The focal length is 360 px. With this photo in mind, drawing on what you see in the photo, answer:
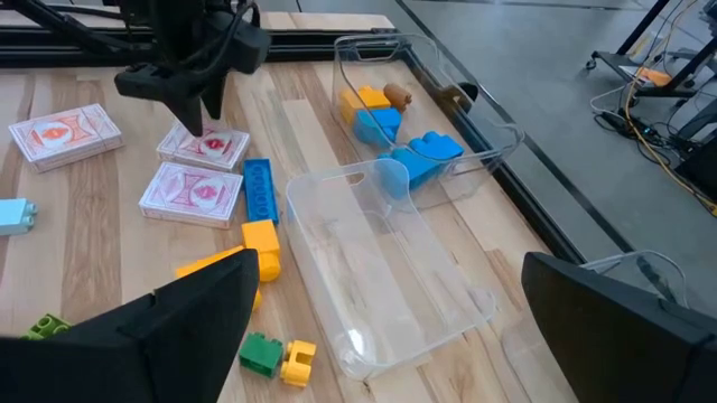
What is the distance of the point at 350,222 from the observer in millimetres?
446

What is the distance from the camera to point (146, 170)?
0.429 metres

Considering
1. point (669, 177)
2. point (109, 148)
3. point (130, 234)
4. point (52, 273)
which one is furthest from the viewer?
point (669, 177)

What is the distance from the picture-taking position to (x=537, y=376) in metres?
0.372

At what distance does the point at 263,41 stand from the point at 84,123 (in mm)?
247

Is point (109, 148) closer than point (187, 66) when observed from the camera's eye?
No

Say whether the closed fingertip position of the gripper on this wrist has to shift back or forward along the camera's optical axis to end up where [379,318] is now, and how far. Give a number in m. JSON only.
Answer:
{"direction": "forward", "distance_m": 0.267}

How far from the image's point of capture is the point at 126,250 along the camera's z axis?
1.193 ft

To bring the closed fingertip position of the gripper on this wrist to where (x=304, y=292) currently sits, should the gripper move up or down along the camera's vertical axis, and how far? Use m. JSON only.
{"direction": "down", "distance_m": 0.074}

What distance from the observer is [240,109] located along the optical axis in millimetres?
534

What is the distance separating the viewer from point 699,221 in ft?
6.801

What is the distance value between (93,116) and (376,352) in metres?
0.430

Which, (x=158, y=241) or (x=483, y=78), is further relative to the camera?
(x=483, y=78)

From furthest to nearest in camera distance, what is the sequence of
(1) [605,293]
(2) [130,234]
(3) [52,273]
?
(2) [130,234], (3) [52,273], (1) [605,293]

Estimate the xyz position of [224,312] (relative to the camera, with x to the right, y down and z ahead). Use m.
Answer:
(-0.032, 0.026, 0.086)

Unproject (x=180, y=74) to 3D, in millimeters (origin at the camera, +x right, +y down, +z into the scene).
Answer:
(-165, -120, 340)

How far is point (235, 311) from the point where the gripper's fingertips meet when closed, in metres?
0.046

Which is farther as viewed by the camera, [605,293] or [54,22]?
[54,22]

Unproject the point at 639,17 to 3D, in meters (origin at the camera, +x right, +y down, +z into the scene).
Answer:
(3.075, -2.032, 3.967)

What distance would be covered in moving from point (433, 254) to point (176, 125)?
0.357m

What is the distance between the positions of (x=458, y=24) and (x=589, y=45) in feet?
4.330

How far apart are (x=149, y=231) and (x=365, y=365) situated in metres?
0.261

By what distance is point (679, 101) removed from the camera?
2947 millimetres

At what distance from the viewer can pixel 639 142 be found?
2.496 meters

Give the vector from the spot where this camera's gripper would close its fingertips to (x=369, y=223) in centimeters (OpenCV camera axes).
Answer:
(0.3, 0.7, 34.2)

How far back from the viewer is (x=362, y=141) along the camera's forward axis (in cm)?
53.2

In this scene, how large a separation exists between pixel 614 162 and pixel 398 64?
2.193m
